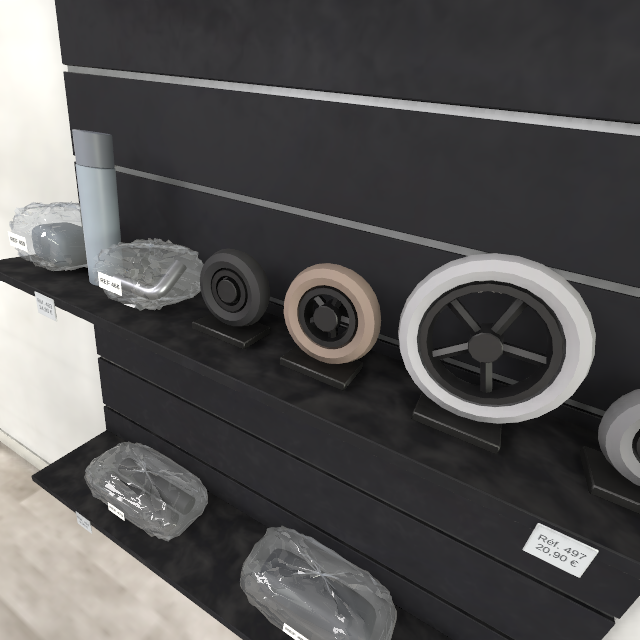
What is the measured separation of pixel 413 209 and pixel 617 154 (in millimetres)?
219

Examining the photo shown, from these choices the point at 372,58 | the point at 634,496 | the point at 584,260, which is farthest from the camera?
the point at 372,58

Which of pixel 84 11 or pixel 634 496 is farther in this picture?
pixel 84 11

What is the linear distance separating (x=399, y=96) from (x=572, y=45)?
0.593 ft

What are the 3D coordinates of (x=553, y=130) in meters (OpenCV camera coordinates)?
(0.258, -0.209, 0.408)

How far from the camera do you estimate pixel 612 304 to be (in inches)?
17.12

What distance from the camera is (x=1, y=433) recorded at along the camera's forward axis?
1.492m

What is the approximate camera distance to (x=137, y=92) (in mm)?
643

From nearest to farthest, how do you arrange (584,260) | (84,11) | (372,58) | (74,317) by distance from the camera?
(584,260), (372,58), (84,11), (74,317)

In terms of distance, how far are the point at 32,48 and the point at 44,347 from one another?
778mm

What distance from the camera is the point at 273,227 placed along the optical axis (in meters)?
0.607

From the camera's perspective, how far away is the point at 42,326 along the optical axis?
3.568ft

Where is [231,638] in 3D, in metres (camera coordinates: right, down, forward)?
(-0.250, 0.900, 1.045)

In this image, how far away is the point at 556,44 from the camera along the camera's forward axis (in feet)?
1.264

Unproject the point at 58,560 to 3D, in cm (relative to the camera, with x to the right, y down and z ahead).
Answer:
(-82.0, 75.4, 115.9)

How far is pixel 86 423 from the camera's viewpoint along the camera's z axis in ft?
3.796

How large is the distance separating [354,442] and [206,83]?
1.916 feet

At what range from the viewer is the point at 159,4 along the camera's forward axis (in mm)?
572

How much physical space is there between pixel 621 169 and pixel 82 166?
0.722 m

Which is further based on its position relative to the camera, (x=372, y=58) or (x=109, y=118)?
(x=109, y=118)

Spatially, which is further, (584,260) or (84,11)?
(84,11)

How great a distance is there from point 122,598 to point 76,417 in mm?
554

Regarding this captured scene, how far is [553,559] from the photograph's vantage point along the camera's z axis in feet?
1.151
